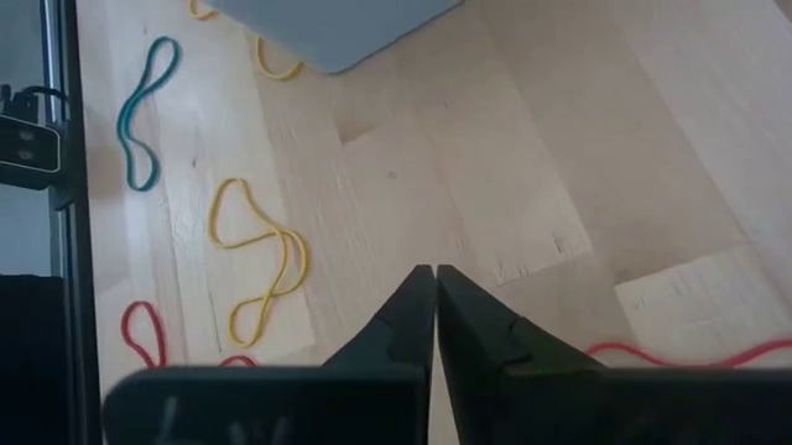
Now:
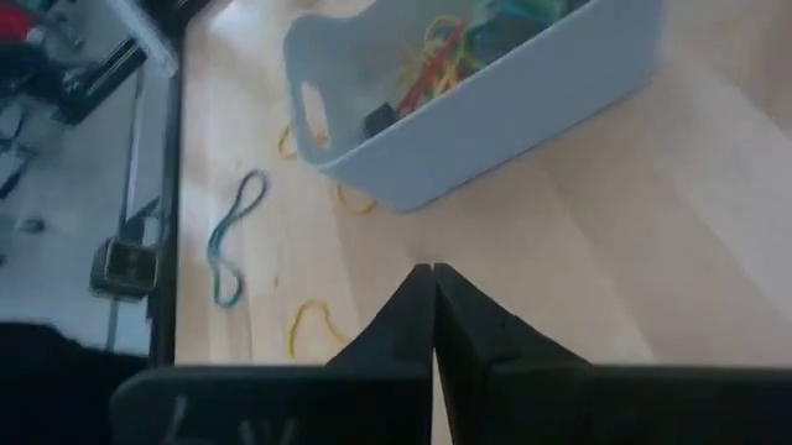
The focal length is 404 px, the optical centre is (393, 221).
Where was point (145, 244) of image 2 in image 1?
[41, 123]
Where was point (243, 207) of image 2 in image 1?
[153, 78]
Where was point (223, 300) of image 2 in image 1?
[138, 185]
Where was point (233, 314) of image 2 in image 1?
[150, 199]
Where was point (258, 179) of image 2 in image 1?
[168, 46]
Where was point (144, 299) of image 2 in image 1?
[48, 188]
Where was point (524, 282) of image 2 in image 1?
[459, 147]
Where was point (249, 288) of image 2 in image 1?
[165, 170]
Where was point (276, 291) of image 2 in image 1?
[194, 171]
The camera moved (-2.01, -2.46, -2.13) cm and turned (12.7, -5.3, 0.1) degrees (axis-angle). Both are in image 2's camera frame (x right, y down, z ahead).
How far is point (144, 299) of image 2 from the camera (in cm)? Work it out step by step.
In image 1: (48, 188)
Lens distortion: small
Without the rotation = (48, 188) rotated by (-12.7, 5.3, -0.1) degrees = (106, 278)
Disparity in x = 106 - 144 = -38 px
Pixels from centre = 106 - 393 = -287 px
Depth = (focal length * move right - pixels from centre * move ahead) / disparity = (404 * (-2.01) - (-287) * (-2.13)) / (-38) = (-812.04 - 611.31) / (-38) = -1423.35 / (-38) = 37.5 cm
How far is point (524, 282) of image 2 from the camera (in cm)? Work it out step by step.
In image 1: (459, 147)
Lens distortion: small
Without the rotation = (459, 147) rotated by (-12.7, 5.3, -0.1) degrees = (497, 237)
Disparity in y = 237 - 282 = -45 px
Pixels from centre = 237 - 221 = 16 px
Depth = (focal length * move down - pixels from centre * move ahead) / disparity = (404 * (-2.46) - 16 * (-2.13)) / (-45) = (-993.84 - (-34.08)) / (-45) = -959.76 / (-45) = 21.3 cm
